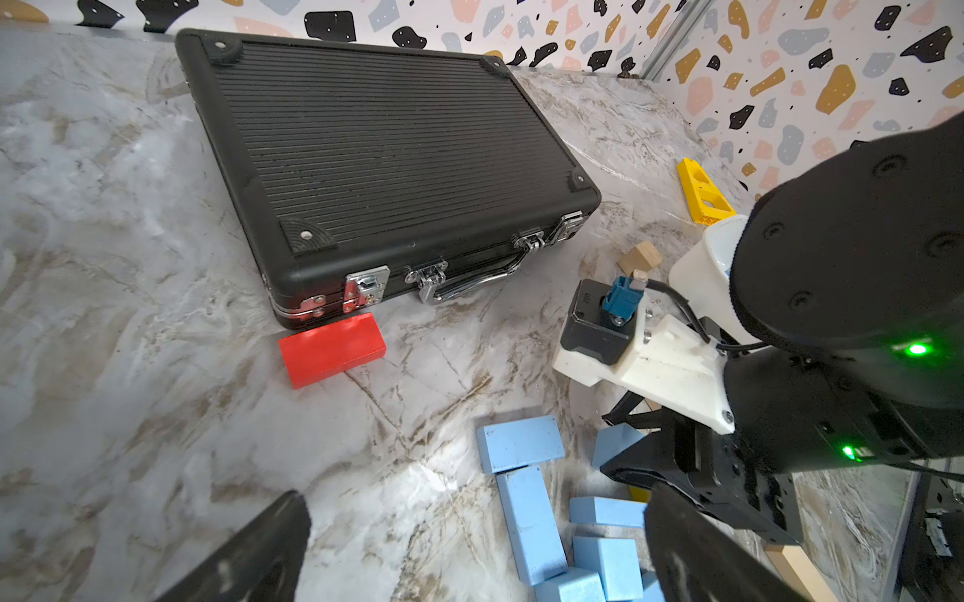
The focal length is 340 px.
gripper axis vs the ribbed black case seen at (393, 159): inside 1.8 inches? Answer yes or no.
no
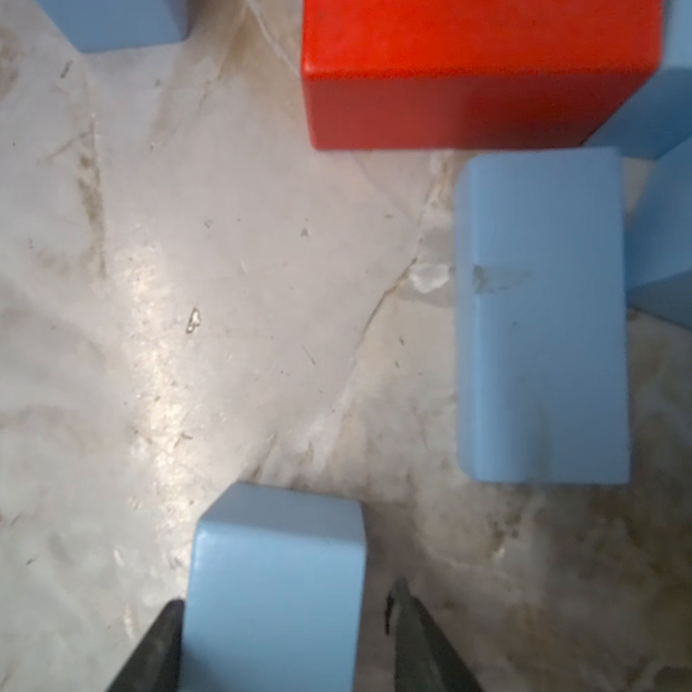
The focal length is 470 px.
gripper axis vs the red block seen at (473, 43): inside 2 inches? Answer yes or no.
no
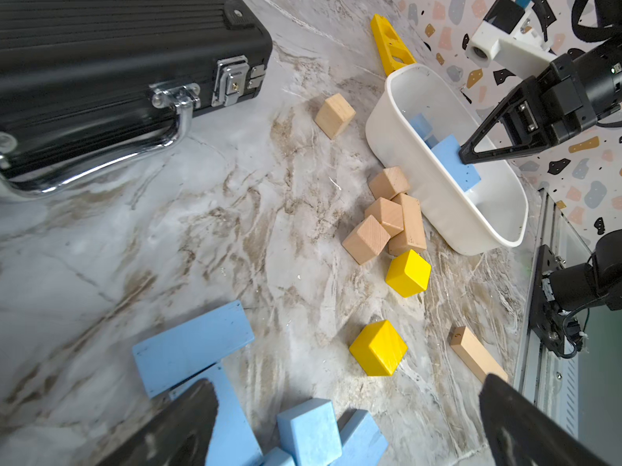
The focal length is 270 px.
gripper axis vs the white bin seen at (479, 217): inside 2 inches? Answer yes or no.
no
